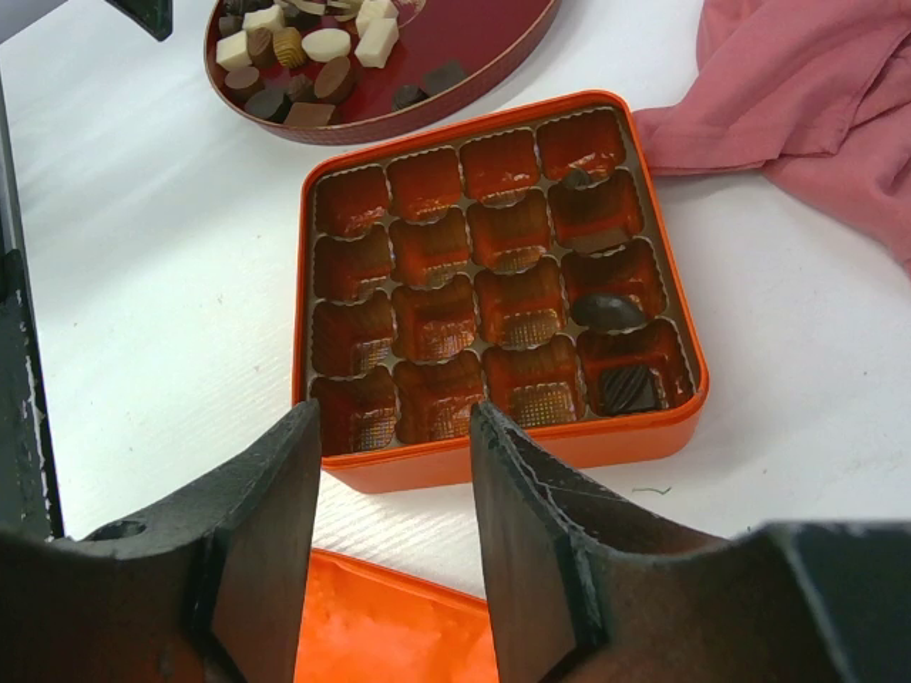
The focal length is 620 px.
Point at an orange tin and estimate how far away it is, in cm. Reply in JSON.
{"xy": [480, 221], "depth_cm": 33.6}
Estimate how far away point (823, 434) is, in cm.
27.3
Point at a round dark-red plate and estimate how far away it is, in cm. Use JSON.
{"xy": [480, 34], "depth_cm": 44.0}
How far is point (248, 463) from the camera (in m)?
0.103
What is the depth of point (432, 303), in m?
0.329
